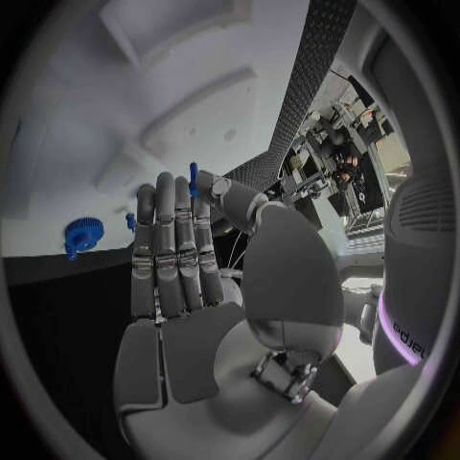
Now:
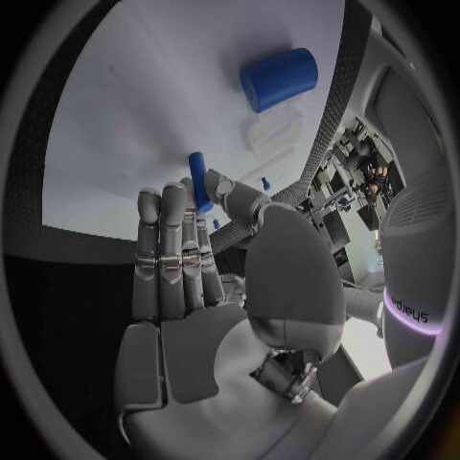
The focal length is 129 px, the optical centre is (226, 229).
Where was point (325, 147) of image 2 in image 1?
[306, 103]
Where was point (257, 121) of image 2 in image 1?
out of view
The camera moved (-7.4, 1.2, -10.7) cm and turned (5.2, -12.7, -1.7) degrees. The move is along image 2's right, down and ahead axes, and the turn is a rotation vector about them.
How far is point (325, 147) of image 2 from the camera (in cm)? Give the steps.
In image 1: (306, 103)
Lens distortion: too large to triangulate
Estimated depth ~ 23.8 cm
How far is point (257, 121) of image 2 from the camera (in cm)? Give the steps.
In image 1: out of view, so can't triangulate
Estimated depth ~ 12.7 cm
